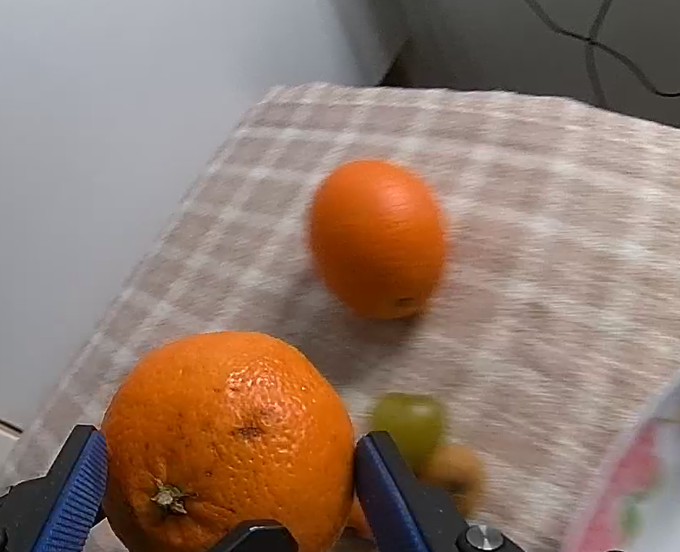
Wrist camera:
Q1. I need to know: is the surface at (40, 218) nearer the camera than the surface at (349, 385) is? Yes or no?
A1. No

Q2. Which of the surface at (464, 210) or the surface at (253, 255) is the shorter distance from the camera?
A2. The surface at (464, 210)

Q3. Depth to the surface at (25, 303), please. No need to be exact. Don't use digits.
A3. Two hundred ninety-eight millimetres

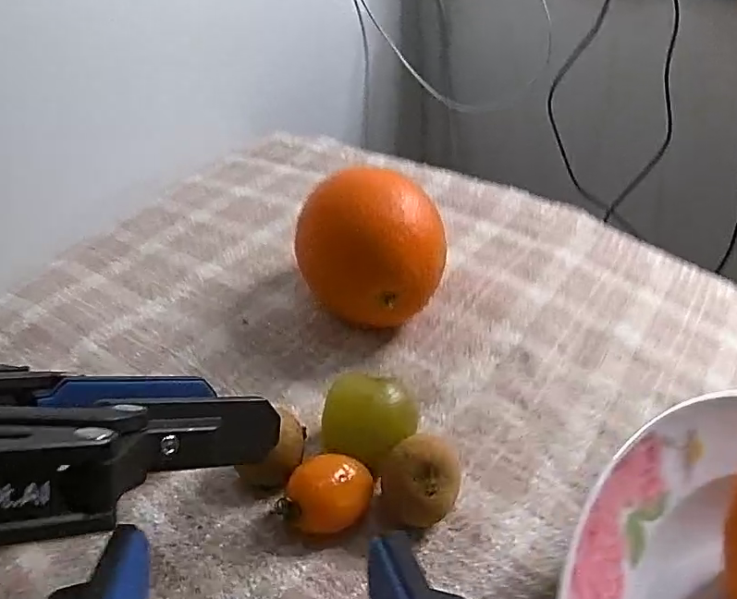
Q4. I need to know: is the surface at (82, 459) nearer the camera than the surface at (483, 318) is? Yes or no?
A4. Yes

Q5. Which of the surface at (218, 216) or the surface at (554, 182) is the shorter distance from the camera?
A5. The surface at (218, 216)

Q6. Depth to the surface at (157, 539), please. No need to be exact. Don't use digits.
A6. One hundred sixty-one millimetres

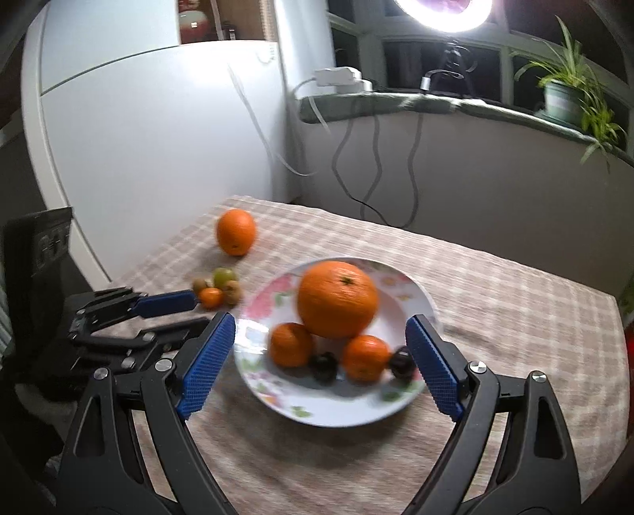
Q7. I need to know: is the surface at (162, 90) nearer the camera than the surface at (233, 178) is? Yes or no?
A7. Yes

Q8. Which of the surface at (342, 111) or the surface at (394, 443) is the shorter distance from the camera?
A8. The surface at (394, 443)

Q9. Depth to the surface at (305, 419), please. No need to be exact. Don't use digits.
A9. One hundred thirty-four millimetres

